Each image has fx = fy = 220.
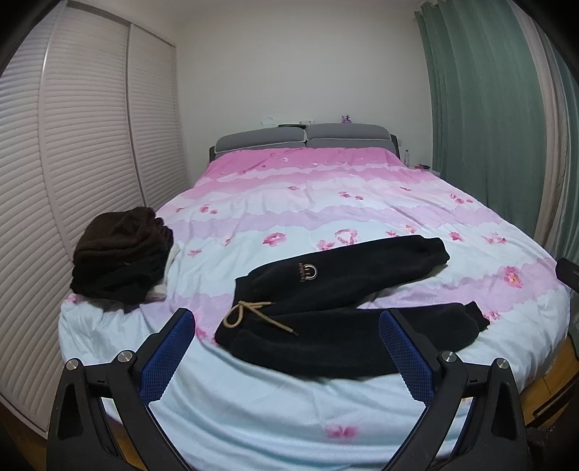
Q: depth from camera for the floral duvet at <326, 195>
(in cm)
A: The camera is 86.9 centimetres from the floral duvet at <326, 195>.
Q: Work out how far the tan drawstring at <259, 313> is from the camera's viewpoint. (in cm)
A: Close to 36.2 centimetres.
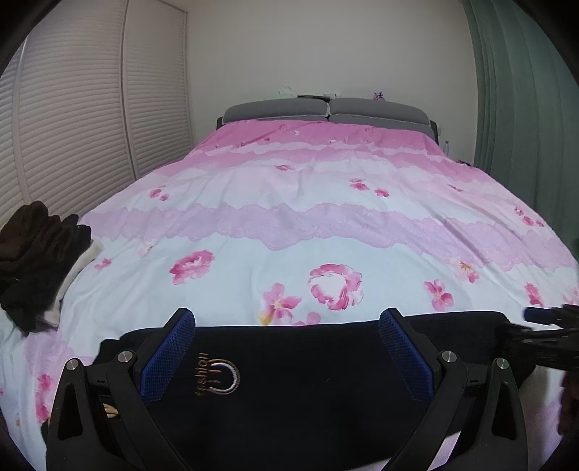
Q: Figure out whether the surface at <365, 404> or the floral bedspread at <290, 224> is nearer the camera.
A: Closer: the surface at <365, 404>
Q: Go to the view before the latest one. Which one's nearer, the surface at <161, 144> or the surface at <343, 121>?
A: Pretty sure it's the surface at <161, 144>.
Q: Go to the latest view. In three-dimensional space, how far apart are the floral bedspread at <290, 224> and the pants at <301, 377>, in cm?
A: I get 26.4 centimetres.
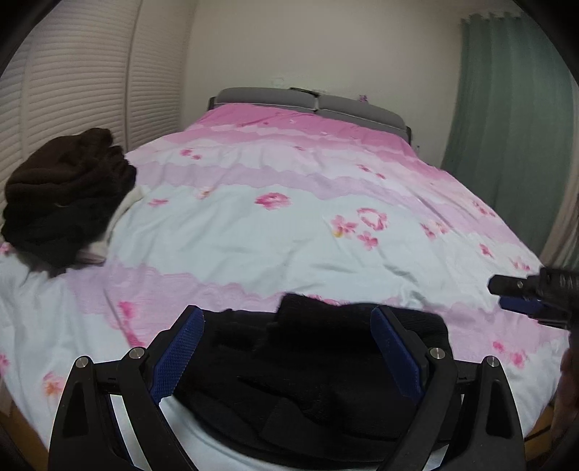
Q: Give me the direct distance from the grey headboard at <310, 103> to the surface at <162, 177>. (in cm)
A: They're about 167.6 centimetres apart.
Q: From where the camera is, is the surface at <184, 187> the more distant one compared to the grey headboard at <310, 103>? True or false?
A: False.
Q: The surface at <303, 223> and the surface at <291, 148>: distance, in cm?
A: Roughly 46.9 centimetres.
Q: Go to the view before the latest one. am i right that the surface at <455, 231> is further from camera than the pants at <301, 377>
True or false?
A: True.
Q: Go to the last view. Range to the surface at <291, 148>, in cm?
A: That's 73.3 centimetres.
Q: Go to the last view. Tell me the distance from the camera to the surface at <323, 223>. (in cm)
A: It's roughly 39.7 centimetres from the lens.
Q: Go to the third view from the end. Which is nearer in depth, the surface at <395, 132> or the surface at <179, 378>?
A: The surface at <179, 378>, by the look of it.
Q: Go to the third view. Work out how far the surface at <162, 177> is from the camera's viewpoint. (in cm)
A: The depth is 50.8 centimetres.
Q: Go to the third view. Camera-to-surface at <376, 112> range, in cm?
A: Its depth is about 167.8 centimetres.
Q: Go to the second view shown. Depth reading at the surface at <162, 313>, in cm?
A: Approximately 24.0 centimetres.
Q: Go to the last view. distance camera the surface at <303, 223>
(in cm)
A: Estimated at 38.0 centimetres.
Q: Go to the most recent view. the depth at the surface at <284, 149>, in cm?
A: The camera is 70.1 centimetres from the surface at <284, 149>.
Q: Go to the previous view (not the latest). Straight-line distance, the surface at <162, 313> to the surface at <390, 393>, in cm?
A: I'd say 26.9 centimetres.
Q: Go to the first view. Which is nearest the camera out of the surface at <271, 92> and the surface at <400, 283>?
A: The surface at <400, 283>, I think.
